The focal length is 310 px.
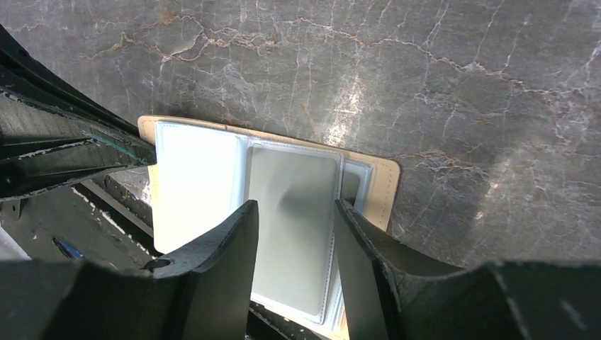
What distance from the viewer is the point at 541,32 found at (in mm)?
114

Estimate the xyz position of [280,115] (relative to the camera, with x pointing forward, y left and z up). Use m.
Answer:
(0.171, 0.010, 0.031)

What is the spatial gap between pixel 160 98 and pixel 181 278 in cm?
19.0

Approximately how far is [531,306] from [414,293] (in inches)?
0.72

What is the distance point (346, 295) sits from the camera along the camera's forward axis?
11.4 centimetres

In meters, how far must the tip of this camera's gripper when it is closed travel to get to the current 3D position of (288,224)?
0.03

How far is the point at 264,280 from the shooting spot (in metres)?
0.18

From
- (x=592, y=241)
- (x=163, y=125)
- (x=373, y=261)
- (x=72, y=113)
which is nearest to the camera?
(x=373, y=261)

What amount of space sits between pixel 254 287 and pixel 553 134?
0.542 ft

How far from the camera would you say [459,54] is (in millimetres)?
127

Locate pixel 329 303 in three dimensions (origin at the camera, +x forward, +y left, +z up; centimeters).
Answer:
(16.8, -1.7, -7.3)

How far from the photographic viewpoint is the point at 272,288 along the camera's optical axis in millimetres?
179

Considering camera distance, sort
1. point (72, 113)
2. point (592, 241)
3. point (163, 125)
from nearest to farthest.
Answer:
point (592, 241), point (72, 113), point (163, 125)

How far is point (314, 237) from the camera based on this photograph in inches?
6.50

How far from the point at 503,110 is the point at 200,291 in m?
0.13

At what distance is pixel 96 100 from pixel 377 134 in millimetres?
230

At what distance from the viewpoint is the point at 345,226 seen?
11.3cm

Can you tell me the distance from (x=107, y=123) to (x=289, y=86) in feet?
0.36

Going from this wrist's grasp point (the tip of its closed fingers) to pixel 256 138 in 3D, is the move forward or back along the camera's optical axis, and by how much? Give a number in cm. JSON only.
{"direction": "forward", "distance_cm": 2.5}

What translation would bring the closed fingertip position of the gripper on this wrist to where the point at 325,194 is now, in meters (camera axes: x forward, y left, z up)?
(0.010, -0.015, 0.005)

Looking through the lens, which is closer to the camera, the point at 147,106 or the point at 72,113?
the point at 72,113

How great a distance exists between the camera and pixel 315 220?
0.538 ft

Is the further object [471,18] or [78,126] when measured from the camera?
[78,126]

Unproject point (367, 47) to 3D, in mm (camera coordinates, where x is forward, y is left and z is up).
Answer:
(144, -32, 59)

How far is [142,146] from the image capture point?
7.40 inches

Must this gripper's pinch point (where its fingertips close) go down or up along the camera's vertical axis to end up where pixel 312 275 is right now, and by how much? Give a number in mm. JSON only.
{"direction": "down", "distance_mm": 41}

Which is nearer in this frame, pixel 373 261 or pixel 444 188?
pixel 373 261
